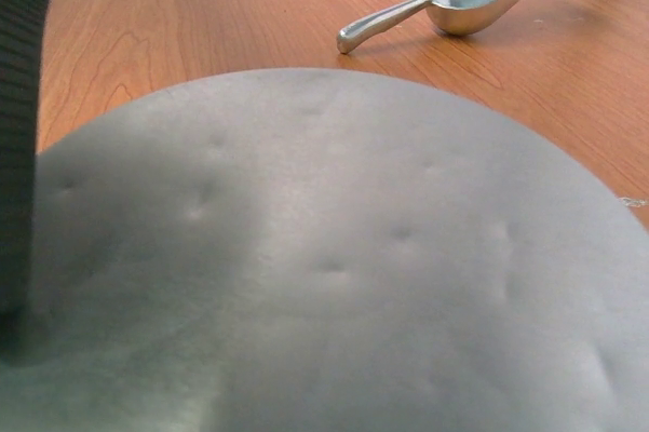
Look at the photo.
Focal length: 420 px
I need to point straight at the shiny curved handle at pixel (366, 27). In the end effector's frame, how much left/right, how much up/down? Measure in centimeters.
Right 3.3 cm / up 8.0 cm.
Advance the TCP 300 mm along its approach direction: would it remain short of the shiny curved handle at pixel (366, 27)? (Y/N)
N.
